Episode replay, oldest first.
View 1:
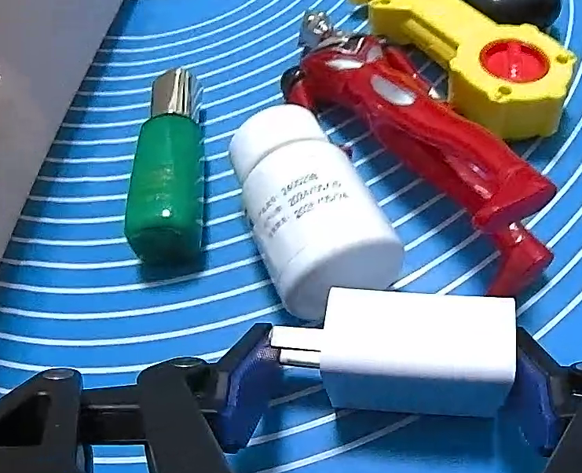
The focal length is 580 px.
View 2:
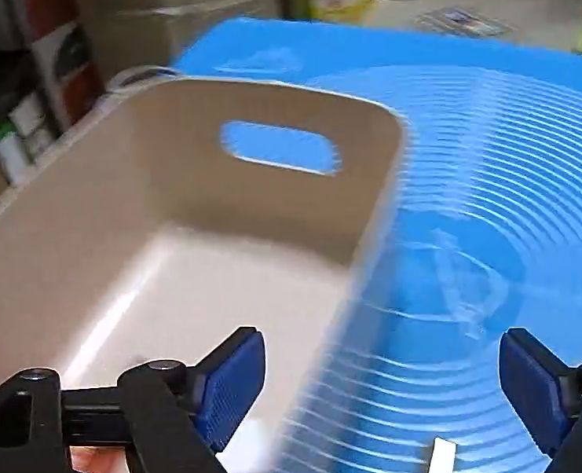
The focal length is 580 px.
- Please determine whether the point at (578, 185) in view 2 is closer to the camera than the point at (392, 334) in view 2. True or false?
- False.
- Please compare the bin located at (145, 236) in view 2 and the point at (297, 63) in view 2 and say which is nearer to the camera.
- The bin located at (145, 236) in view 2.
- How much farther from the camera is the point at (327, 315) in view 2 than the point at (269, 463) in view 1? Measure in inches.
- 8.0 inches.
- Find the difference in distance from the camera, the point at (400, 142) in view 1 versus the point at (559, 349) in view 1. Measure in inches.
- 1.1 inches.
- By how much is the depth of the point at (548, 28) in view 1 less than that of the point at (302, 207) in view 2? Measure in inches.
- 6.0 inches.
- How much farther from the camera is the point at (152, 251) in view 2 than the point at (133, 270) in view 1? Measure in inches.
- 8.7 inches.
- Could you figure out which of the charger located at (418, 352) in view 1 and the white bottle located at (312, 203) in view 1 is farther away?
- The white bottle.
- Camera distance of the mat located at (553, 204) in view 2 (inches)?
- 15.6 inches.
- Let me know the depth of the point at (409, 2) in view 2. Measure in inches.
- 64.8 inches.
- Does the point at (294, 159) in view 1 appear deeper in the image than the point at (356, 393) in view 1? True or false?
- True.
